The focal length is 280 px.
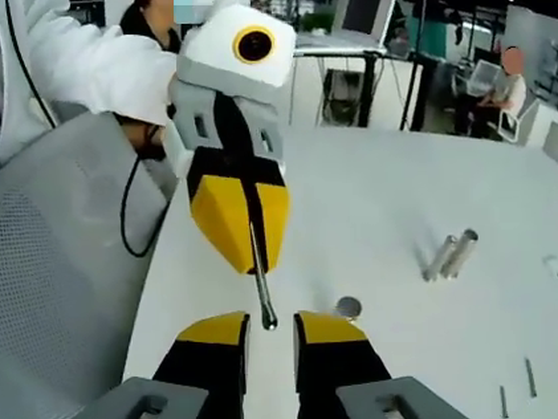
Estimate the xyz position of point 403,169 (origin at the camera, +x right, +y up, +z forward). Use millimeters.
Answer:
(229, 70, 475)

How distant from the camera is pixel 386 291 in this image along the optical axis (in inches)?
10.80

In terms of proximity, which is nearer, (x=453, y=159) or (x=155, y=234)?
(x=155, y=234)

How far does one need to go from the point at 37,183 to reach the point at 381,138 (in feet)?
1.98

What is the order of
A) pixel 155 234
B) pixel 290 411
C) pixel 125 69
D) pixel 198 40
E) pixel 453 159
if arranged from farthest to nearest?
1. pixel 453 159
2. pixel 155 234
3. pixel 125 69
4. pixel 290 411
5. pixel 198 40

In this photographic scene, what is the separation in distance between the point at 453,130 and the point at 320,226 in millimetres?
2982

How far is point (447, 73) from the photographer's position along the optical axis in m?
2.53

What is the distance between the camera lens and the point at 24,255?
0.17 metres

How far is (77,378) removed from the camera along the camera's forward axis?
0.17 meters

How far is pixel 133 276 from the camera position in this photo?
0.29m

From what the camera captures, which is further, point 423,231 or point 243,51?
point 423,231

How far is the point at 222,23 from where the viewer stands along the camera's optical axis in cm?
14.0

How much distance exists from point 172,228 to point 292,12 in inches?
192.88

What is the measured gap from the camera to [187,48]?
5.85 inches

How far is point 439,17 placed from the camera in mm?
1228

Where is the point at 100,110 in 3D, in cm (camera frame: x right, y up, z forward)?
(-20.4, 11.1, 26.0)

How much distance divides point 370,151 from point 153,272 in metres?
0.43

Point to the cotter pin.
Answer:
(261, 283)
